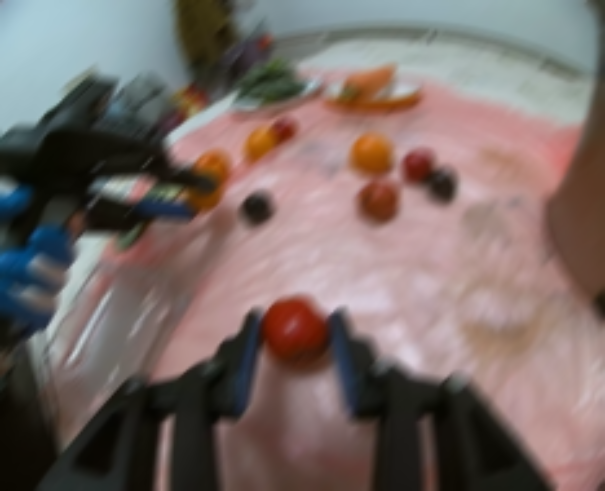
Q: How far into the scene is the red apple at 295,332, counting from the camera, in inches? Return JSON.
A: {"value_in": 3.9}
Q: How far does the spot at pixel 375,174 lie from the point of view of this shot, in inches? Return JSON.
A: {"value_in": 9.2}
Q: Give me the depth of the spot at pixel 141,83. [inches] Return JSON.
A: {"value_in": 41.6}
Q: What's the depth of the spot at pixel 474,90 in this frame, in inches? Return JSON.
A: {"value_in": 13.7}
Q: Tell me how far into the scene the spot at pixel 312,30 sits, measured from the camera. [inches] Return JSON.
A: {"value_in": 57.7}
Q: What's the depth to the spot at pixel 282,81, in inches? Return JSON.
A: {"value_in": 15.2}
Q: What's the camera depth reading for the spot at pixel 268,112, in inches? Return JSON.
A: {"value_in": 15.9}
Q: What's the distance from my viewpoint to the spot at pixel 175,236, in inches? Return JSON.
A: {"value_in": 9.4}
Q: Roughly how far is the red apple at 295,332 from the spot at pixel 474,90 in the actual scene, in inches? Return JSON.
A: {"value_in": 21.2}
